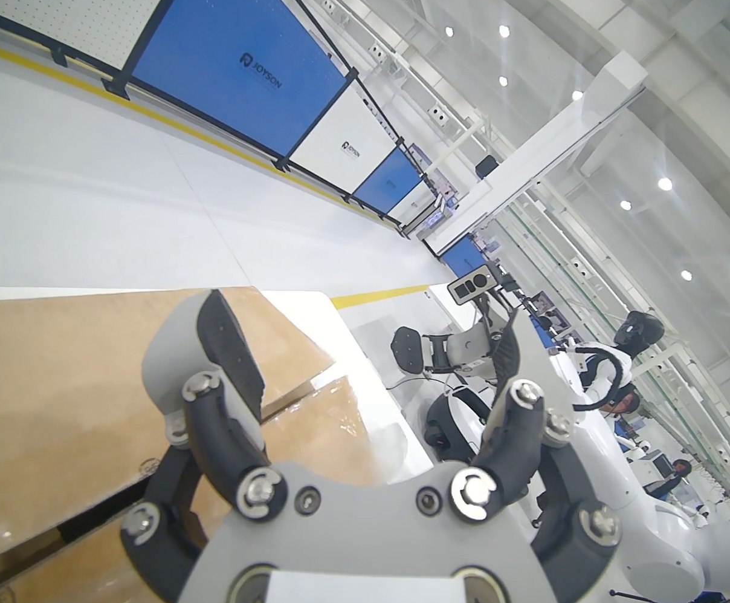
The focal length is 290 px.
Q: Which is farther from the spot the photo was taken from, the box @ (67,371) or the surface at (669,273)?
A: surface at (669,273)
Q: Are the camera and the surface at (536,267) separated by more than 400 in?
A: No
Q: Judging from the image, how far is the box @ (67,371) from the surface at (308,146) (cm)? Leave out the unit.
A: 306.6
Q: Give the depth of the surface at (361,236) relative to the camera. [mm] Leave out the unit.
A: 3481
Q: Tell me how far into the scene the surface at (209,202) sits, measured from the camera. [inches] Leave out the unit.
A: 64.9
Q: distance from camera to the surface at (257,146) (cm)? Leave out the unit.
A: 246.0
